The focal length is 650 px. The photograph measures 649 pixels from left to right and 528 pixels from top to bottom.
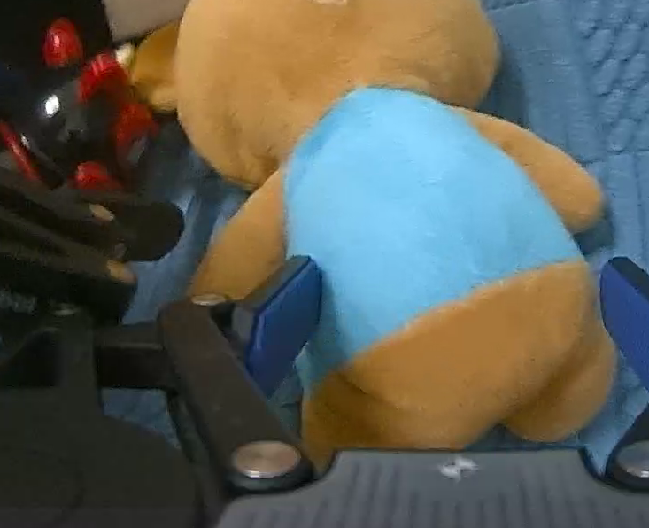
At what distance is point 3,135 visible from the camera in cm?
21.2

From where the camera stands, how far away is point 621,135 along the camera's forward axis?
213 millimetres

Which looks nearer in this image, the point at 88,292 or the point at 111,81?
the point at 88,292

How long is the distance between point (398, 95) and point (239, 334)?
94 mm

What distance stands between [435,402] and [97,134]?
0.485 feet

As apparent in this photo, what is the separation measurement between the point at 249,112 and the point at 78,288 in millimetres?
93

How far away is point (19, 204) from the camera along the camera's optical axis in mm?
136

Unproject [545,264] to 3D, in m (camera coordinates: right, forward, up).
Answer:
(0.052, 0.150, -0.001)

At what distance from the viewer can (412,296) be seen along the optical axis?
0.465 feet

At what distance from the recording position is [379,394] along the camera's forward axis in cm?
14.2

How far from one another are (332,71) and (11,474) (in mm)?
155

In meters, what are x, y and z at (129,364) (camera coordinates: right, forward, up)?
(-0.028, 0.092, -0.015)

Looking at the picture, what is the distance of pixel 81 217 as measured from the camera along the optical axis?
5.87 inches

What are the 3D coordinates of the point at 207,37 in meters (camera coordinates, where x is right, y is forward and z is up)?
(-0.040, 0.202, 0.071)

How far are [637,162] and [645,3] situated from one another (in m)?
0.057

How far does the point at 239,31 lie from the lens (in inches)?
7.65

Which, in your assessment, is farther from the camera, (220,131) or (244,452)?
(220,131)

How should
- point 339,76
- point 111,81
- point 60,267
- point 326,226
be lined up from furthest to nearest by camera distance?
point 111,81, point 339,76, point 326,226, point 60,267

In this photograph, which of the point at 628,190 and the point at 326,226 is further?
the point at 628,190

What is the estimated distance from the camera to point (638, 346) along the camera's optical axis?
107 millimetres

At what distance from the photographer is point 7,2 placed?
0.214 metres

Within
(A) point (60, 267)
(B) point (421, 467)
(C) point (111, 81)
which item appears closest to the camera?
(B) point (421, 467)

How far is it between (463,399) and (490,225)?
41 millimetres
